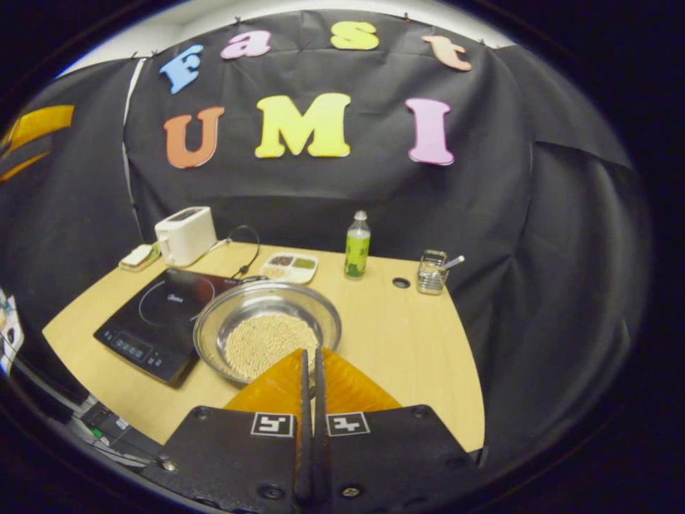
Is the spot at pixel <178, 263> nearer to the point the photo was taken from than the spot at pixel <157, 359>?

No

Point to the induction cooktop, then give the depth in mm. Don't guess: give "skip" if it isn't shown.

<164, 314>, 361 mm

Distance to the worktop at <412, 343> exceeds distance to the spot at pixel <361, 395> by how much? Use mm. A rough figure will do. Just the number. Don't guess: give "skip" if it isn't shown.

361

